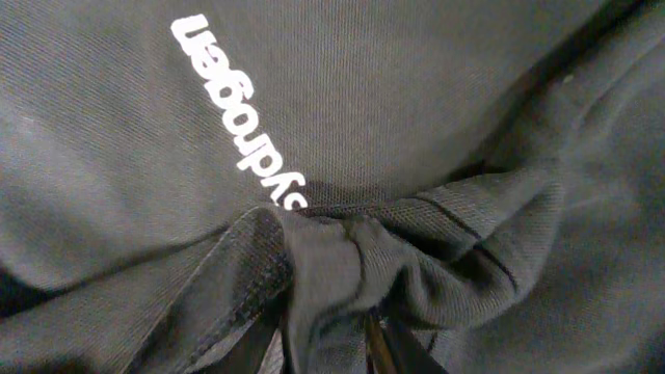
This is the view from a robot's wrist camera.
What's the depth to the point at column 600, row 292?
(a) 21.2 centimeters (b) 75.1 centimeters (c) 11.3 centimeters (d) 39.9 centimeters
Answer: c
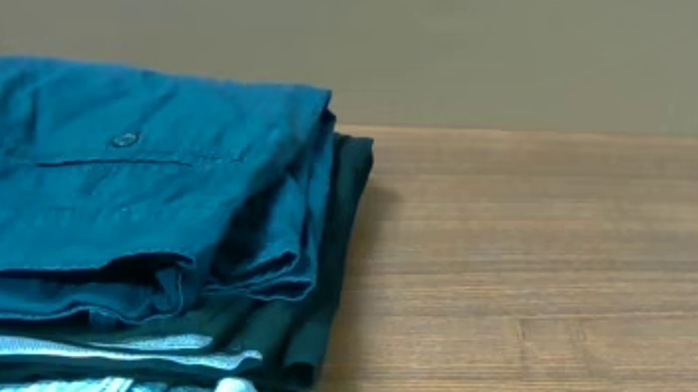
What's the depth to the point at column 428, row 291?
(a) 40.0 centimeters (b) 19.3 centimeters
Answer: a
